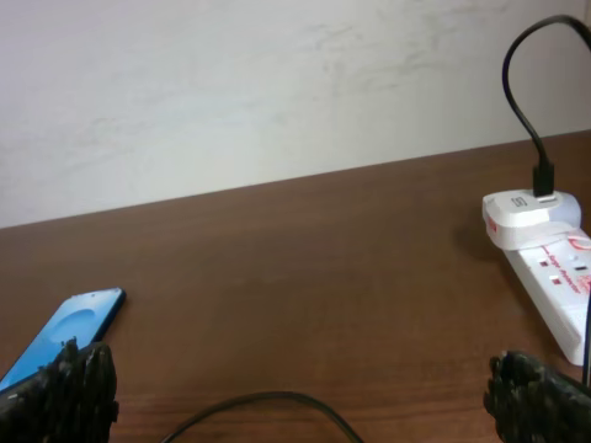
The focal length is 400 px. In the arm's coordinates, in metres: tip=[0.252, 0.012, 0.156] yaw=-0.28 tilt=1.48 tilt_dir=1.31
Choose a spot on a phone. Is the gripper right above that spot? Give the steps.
Phone: pixel (81, 319)
Spot straight below the gripper: below the picture
Offset right in the picture ≈ -0.273 m
Offset up in the picture ≈ 0.237 m
Picture right, in the arm's axes = (cos(yaw), sin(yaw)) = (cos(-0.28), sin(-0.28)) = (0.961, -0.276)
Picture up, in the arm's axes = (-sin(yaw), cos(yaw)) = (0.276, 0.961)
Move = offset right * picture right + offset up * picture up = -0.273 * (0.961, -0.276) + 0.237 * (0.276, 0.961) = (-0.197, 0.303) m
Target = tip + move = (0.252, 0.012) + (-0.197, 0.303) = (0.055, 0.315) m
Length of the move = sqrt((-0.197)^2 + 0.303^2) = 0.361 m
Lined up (within 0.02 m)? 0.361 >= 0.02, so no
